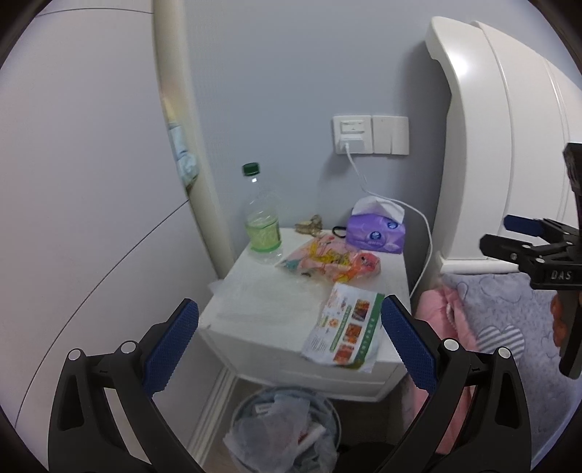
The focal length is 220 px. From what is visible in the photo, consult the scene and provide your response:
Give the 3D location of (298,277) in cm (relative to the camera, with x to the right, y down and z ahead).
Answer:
(2.4, 8.1, 44.6)

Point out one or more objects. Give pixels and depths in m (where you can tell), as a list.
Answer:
- white bed headboard [490, 146]
- folded green-edged printed leaflet [346, 327]: 0.334 m
- clear bag [283, 432]
- small white bedside table [254, 290]: 0.429 m

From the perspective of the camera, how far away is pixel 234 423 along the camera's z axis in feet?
1.186

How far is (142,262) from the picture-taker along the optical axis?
40.4cm

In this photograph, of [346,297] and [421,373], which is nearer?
[421,373]

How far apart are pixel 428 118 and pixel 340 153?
22.4cm

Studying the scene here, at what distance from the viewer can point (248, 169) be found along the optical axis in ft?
1.275

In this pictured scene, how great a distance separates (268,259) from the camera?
19.29 inches

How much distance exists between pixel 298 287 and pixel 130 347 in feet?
1.226

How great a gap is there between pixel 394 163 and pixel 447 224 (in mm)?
180

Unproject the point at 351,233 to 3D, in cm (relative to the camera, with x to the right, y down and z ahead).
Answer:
(14.1, -0.6, 47.5)

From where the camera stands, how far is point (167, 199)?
47.8 cm

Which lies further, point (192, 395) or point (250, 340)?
point (192, 395)

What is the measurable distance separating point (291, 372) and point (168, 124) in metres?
0.630

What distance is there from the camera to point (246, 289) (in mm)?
433

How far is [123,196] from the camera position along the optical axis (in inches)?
13.84

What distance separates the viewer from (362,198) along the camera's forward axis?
0.479 metres

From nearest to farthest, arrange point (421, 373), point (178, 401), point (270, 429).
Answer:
point (421, 373) < point (270, 429) < point (178, 401)
